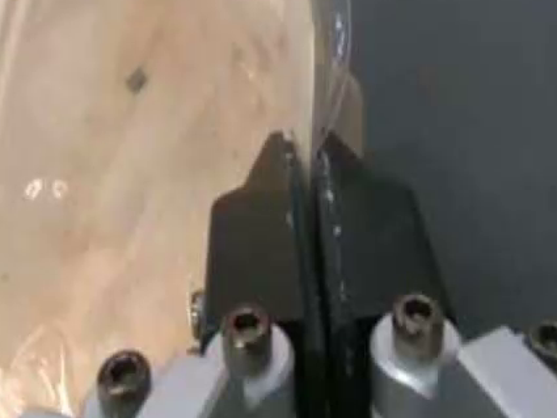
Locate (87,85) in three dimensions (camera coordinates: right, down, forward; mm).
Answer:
(-60, -29, 194)

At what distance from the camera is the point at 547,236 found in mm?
150

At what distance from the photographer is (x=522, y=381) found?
3.11 inches

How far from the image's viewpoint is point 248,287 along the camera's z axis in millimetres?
104

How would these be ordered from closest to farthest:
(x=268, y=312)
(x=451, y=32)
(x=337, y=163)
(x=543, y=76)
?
(x=268, y=312) → (x=337, y=163) → (x=543, y=76) → (x=451, y=32)

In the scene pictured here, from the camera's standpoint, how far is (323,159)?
0.130 m

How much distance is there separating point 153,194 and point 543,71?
11.1cm

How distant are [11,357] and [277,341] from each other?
133 millimetres

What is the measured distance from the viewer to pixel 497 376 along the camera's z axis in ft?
0.262

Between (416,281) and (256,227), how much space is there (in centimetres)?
2.9

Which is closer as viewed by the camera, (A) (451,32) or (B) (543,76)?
(B) (543,76)

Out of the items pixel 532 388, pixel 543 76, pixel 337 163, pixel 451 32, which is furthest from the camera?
pixel 451 32

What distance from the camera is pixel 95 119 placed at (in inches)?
7.65

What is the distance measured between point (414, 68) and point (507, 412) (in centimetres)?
14.0

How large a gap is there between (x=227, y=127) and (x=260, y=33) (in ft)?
0.082

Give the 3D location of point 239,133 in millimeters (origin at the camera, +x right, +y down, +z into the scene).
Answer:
(-11, -15, 170)

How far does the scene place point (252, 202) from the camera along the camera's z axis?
121 mm

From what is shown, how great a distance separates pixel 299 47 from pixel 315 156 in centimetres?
1.8

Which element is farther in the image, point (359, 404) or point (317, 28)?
point (317, 28)

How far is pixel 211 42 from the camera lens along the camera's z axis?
0.559 feet

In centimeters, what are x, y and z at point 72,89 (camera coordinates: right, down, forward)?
(-6.5, -2.8, 19.5)

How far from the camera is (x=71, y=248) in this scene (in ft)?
0.650
